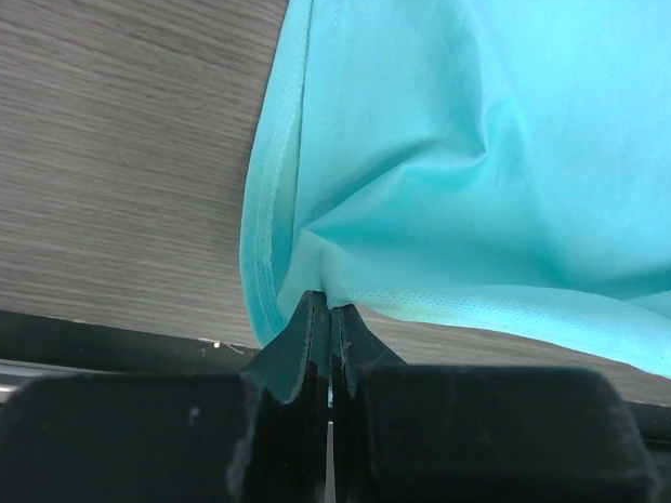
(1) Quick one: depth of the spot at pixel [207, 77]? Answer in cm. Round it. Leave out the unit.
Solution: 18
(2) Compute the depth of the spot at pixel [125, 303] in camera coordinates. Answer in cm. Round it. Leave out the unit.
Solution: 20
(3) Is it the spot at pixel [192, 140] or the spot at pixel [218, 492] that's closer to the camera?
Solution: spot at pixel [218, 492]
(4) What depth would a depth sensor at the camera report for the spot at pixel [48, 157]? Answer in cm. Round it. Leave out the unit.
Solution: 17
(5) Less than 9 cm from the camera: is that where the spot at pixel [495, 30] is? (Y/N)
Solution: N.
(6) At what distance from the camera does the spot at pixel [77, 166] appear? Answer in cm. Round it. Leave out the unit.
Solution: 18
